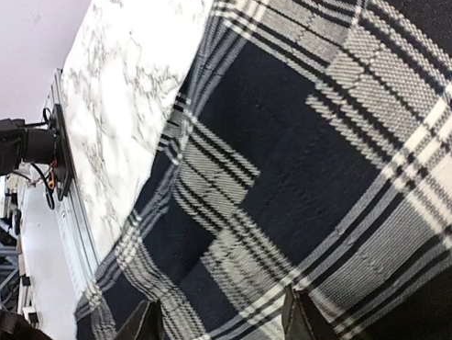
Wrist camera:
* **the cloth at (332, 163) ahead of fingertips along the approach axis (mm):** 32
* **offset from gripper axis to the cloth at (332, 163) (mm; positive means right and down):** [42, -38]
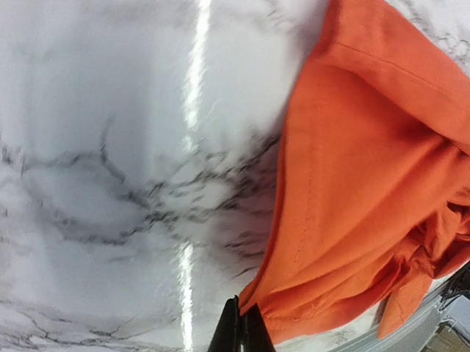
* **the cloth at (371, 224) ahead of fingertips along the approach axis (mm):** 48
* **offset from gripper axis to the cloth (mm; use signs: + is right and down):** [78, -8]
